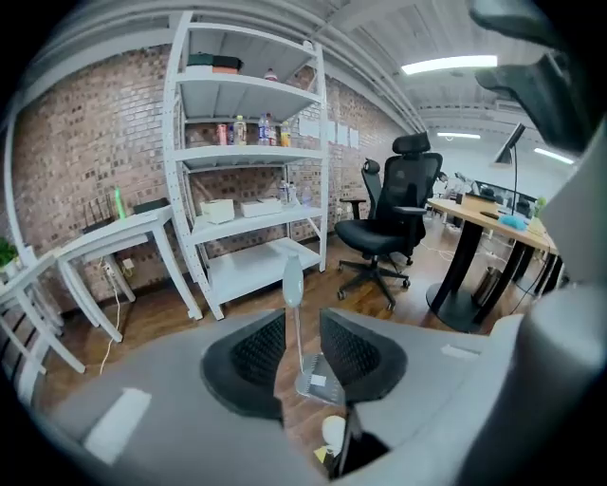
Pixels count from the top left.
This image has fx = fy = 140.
1. Estimate depth: the point at column 233, row 248. In m, please. A rough figure will do.
About 1.4 m.
2. Estimate depth: the point at column 422, row 252. In m, please. A rough figure will do.
About 1.6 m.
3. Estimate depth: the point at column 418, row 126. In m, please. A rough figure will do.
About 2.8 m.
4. Estimate depth: the point at column 224, row 211. In m, please. A rough figure will do.
About 0.7 m.
5. Estimate depth: the point at column 270, row 177. In m, please. A rough figure will do.
About 1.4 m.
6. Estimate depth: the point at column 248, row 233. In m, please. A rough figure will do.
About 1.4 m.
7. Give the depth of the point at column 334, row 152 relative to the camera. In m, please. A rough figure will do.
About 1.7 m.
8. Length of the straight line joining the point at column 422, row 252 and the point at column 248, row 233 (m)? A rough figure will do.
About 2.2 m.
